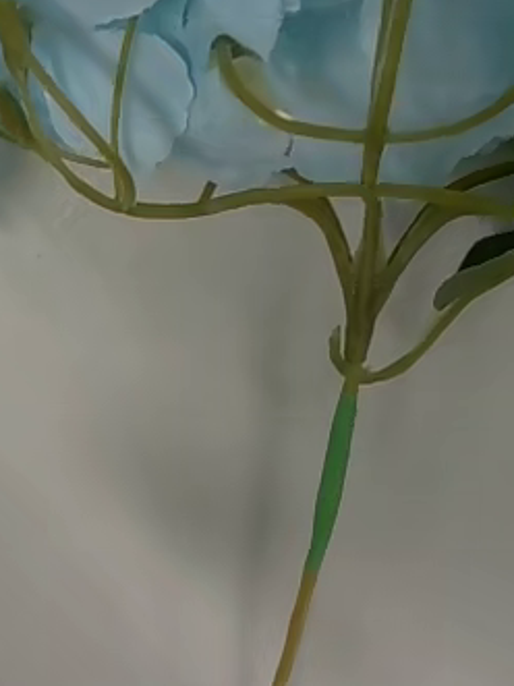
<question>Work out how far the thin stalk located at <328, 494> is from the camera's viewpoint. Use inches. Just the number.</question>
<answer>6.7</answer>
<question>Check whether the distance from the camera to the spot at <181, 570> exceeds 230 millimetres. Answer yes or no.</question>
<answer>no</answer>
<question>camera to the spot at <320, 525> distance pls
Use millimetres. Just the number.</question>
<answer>172</answer>
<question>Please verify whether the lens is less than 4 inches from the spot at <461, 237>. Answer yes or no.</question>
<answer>no</answer>
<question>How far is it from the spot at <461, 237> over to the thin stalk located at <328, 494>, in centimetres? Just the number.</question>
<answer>5.9</answer>
